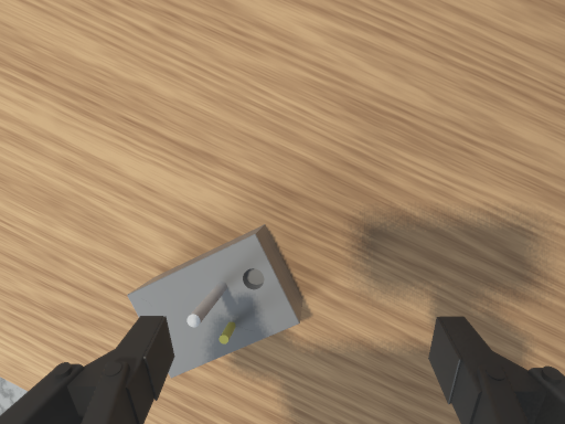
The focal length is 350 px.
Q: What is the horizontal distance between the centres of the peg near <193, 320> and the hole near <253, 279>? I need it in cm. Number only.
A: 2.1
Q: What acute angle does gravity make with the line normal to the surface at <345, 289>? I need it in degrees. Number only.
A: 0
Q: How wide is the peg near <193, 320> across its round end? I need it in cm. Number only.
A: 0.7
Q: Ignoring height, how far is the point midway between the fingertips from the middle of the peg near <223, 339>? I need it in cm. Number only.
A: 6.0
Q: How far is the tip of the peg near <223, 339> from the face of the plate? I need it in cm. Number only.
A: 1.8
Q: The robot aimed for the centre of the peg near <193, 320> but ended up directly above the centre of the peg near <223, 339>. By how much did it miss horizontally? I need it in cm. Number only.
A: 2.6
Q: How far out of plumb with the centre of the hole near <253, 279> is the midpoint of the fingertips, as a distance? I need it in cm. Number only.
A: 3.4
